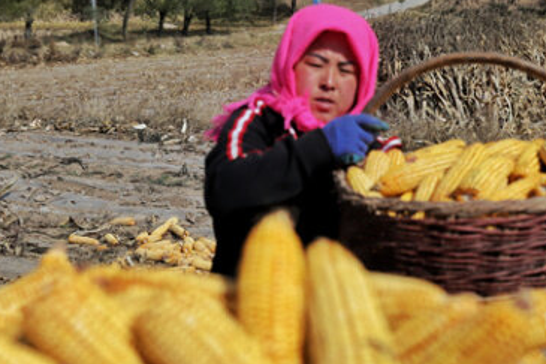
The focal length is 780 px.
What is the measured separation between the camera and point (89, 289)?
1.79 metres

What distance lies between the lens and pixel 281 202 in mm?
2669

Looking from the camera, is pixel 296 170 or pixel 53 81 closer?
pixel 296 170

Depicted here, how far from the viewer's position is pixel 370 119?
2.64 m

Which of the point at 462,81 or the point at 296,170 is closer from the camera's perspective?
the point at 296,170

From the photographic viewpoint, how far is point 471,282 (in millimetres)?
2264

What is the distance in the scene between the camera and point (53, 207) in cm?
897

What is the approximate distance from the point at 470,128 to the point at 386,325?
10.8 m

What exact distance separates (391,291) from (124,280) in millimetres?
660

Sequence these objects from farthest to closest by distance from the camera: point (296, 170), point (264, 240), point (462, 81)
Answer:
point (462, 81)
point (296, 170)
point (264, 240)

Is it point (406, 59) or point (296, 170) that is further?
point (406, 59)

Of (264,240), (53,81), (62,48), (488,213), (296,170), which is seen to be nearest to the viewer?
(264,240)

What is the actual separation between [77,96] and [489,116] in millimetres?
11902

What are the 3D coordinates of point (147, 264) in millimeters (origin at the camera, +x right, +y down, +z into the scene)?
(-1092, 722, 7048)

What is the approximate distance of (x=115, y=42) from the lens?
38712 mm

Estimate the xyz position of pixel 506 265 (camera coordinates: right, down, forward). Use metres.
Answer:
(0.69, 0.25, 2.25)

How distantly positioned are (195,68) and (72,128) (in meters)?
14.4

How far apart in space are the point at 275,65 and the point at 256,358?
1710 millimetres

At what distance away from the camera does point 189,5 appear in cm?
4199

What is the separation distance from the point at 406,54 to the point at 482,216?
1249cm

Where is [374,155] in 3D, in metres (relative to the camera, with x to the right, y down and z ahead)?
(0.37, -0.10, 2.83)

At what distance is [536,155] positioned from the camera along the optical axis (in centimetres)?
277

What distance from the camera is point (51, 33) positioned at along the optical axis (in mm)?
42279
